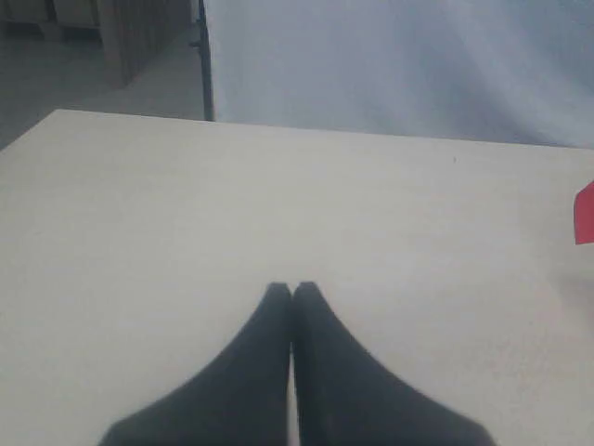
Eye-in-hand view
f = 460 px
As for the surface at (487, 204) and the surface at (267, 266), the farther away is the surface at (487, 204).
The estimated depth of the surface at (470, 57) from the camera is 31.7 inches.
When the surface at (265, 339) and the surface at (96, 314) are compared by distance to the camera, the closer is the surface at (265, 339).
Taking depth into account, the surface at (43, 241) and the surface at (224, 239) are 6.4 inches apart.
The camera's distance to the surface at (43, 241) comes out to 16.5 inches.
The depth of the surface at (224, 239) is 17.1 inches.
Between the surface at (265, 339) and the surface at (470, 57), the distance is 32.7 inches.
